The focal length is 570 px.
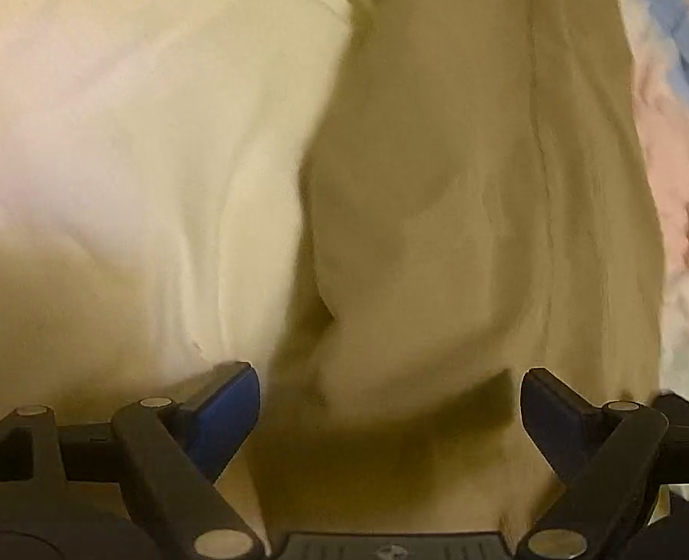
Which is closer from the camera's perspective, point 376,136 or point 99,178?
point 99,178

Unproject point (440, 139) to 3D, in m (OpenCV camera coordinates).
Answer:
(0.034, -0.050, 0.195)

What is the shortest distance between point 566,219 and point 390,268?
99 mm

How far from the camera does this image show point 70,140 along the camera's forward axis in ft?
0.445

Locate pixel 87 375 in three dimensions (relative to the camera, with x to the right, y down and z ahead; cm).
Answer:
(-6.3, 2.4, 12.9)

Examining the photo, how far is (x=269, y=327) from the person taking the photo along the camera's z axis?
6.42 inches

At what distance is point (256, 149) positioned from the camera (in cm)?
17.2

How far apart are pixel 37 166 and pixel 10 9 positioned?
0.051 m

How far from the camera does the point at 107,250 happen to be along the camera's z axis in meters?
0.137

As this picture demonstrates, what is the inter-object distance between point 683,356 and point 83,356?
1.073ft

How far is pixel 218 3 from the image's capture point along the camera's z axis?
0.175 m

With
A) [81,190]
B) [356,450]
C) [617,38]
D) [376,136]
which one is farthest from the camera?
[617,38]

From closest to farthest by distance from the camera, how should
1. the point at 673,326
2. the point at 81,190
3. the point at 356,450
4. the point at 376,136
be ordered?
the point at 81,190 < the point at 356,450 < the point at 376,136 < the point at 673,326

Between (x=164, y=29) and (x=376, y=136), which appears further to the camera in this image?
(x=376, y=136)

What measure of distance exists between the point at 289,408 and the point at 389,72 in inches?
4.84

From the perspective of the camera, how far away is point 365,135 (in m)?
0.187

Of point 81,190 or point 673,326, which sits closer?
point 81,190

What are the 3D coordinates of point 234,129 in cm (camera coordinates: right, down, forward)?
(-3.4, -4.5, 16.8)

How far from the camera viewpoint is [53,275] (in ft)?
0.421

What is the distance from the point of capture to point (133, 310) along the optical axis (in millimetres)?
139

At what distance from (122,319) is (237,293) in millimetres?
35

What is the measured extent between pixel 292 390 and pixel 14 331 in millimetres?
78

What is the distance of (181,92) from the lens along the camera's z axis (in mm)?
160
